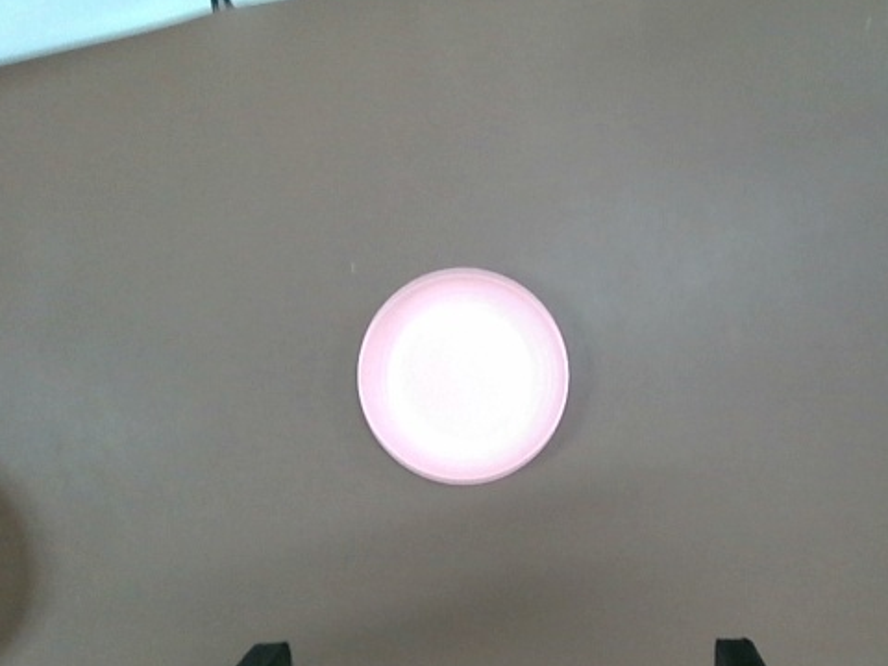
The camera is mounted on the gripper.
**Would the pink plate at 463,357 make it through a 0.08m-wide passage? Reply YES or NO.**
NO

